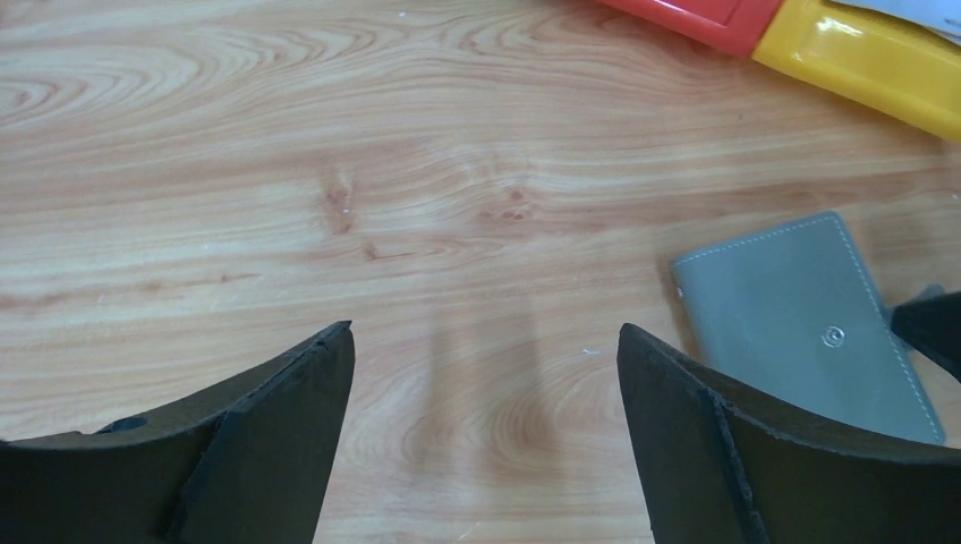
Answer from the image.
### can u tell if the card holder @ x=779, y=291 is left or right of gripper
I'd say right.

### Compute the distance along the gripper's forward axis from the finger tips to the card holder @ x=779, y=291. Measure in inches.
1.8 inches in the pointing direction.

